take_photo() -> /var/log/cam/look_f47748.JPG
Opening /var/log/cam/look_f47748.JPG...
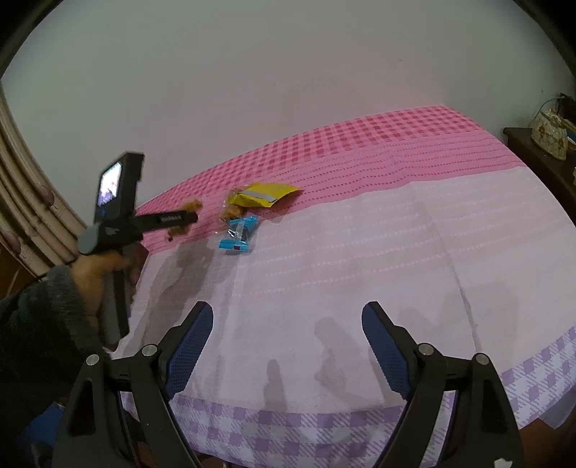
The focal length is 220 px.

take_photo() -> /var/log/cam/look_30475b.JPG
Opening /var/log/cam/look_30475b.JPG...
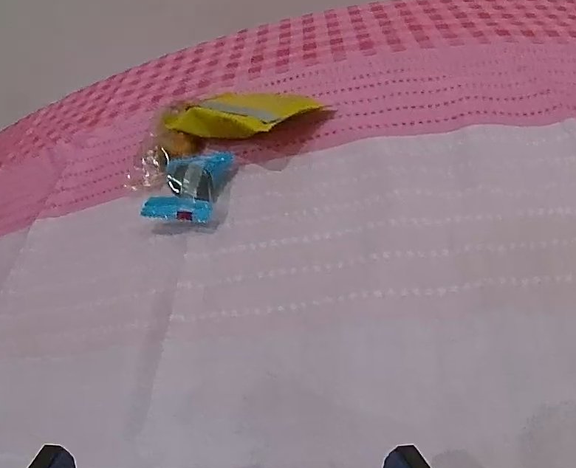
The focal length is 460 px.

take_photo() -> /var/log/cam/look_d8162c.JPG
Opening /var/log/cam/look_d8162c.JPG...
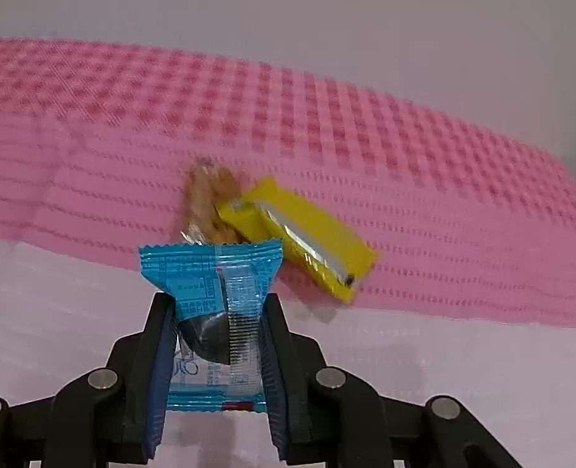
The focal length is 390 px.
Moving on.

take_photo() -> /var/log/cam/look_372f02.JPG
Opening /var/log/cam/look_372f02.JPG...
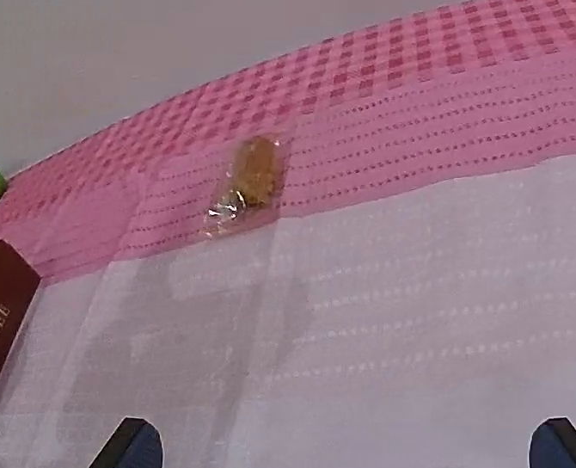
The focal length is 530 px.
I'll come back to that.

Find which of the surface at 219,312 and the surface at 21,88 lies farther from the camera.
The surface at 21,88.

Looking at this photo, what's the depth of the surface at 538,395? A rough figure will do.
18cm.

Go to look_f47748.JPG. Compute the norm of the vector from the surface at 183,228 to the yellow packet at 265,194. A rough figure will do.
12cm.

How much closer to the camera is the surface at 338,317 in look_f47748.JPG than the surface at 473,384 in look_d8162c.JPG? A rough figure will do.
5cm.

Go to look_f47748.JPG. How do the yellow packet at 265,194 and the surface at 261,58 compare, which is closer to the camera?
The yellow packet at 265,194.

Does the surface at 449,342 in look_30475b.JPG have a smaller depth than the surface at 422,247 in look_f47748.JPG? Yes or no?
Yes.

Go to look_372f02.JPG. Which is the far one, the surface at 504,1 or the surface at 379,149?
The surface at 504,1.

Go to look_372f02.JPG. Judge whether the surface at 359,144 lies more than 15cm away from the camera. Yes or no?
Yes.

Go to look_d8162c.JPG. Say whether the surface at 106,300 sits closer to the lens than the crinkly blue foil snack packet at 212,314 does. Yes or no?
No.

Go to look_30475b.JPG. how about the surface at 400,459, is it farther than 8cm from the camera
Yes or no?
Yes.

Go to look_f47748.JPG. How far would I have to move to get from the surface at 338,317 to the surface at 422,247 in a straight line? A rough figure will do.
11cm.

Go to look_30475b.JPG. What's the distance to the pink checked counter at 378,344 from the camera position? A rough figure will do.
17cm.

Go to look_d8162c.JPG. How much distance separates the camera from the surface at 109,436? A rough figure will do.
6cm.

